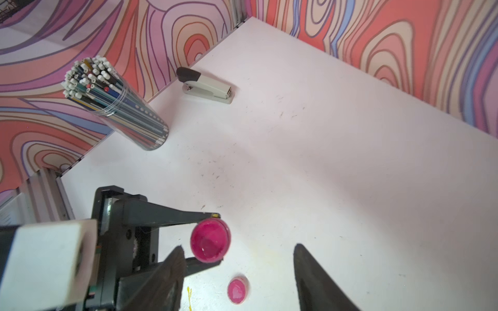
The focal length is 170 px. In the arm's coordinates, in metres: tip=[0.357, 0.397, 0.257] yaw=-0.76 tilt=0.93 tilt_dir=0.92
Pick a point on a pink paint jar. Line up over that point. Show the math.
Pink paint jar: pixel (210, 238)
Going straight down, the gripper lands at: (260, 250)
Error right in the picture ≈ -0.029 m
Error up in the picture ≈ 0.009 m
Picture right, in the arm's axes = (cos(yaw), sin(yaw)) = (cos(-0.76), sin(-0.76)) = (0.725, -0.689)
Picture up, in the arm's axes = (-sin(yaw), cos(yaw)) = (0.689, 0.725)
Move = error right × picture right + error up × picture up = -0.029 × (0.725, -0.689) + 0.009 × (0.689, 0.725) = (-0.015, 0.027) m
New position = tip + move = (0.357, 0.397) + (-0.015, 0.027) = (0.342, 0.424) m
Distance to move = √((-0.015)² + 0.027²) = 0.031 m
Lined up already (within 0.02 m)? 0.031 ≥ 0.02, so no
